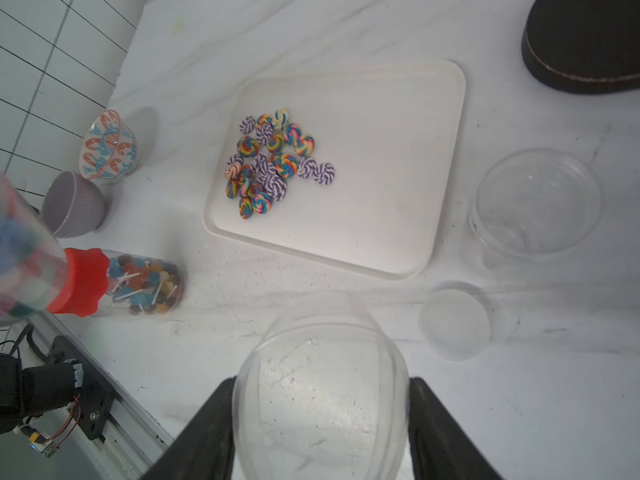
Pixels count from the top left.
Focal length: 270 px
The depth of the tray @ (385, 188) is 284 mm.
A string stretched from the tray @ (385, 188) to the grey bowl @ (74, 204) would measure 505 mm.
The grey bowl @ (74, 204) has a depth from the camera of 449 mm.
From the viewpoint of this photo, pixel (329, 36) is 362 mm away.
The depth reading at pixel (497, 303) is 226 mm.
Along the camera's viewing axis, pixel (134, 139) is 479 mm out.
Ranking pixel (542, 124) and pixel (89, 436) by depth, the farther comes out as pixel (89, 436).
